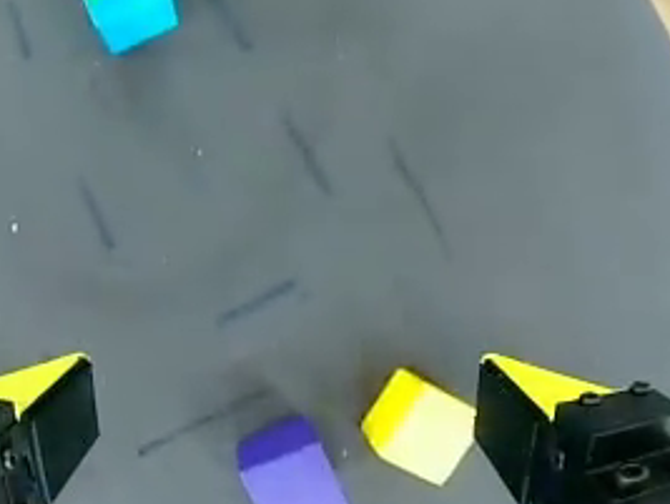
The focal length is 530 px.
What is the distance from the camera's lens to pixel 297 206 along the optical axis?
202mm

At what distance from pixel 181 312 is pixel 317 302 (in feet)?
0.17

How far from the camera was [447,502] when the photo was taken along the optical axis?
21.3 centimetres

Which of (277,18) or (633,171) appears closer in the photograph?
(277,18)

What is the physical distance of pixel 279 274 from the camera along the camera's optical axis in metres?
0.20

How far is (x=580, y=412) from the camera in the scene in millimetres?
79

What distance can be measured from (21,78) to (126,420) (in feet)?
0.48

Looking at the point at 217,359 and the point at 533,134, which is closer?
the point at 217,359

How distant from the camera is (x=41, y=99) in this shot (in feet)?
0.60

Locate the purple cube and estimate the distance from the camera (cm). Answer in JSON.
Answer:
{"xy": [292, 477], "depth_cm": 17.1}

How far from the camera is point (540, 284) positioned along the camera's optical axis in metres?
0.22

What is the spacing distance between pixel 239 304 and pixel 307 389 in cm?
4.3

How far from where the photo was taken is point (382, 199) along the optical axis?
20.8cm

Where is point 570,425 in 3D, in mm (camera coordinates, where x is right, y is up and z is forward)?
(37, -28, 75)

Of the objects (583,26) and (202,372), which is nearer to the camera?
(202,372)

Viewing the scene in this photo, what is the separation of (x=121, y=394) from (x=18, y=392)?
0.390 ft

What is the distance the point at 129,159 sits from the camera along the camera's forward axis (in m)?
0.19

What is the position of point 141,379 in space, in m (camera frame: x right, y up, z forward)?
(-0.073, -0.051, 0.192)
